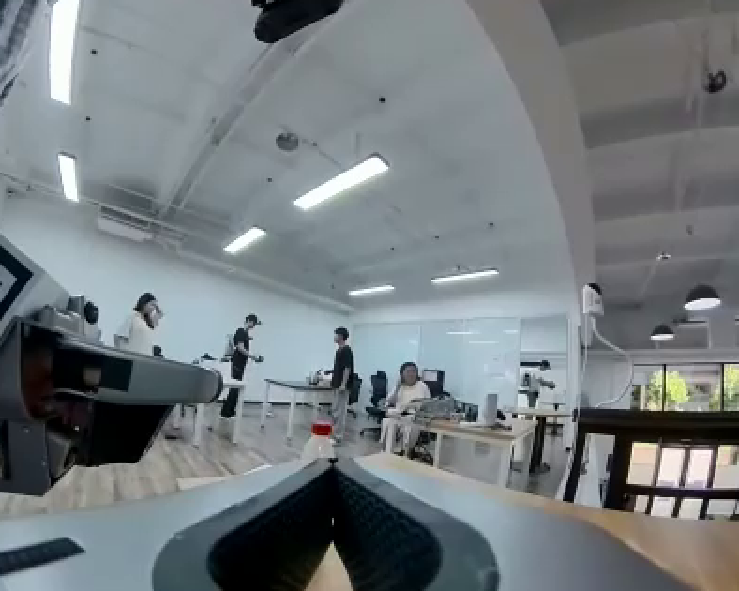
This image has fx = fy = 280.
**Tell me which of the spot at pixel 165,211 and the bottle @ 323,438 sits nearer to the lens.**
The bottle @ 323,438.

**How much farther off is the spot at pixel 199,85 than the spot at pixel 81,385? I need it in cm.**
206 cm.

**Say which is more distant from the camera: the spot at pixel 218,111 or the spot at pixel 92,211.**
The spot at pixel 92,211.

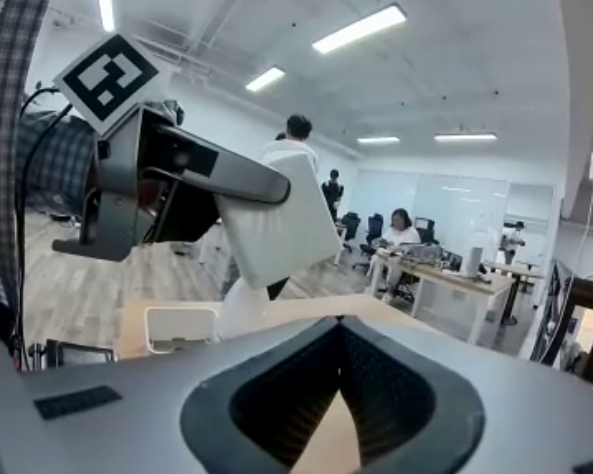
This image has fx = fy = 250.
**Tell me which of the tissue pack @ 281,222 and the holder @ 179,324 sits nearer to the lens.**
The tissue pack.

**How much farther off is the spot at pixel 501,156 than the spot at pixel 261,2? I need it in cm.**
126 cm.

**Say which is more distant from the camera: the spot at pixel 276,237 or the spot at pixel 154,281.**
The spot at pixel 154,281.

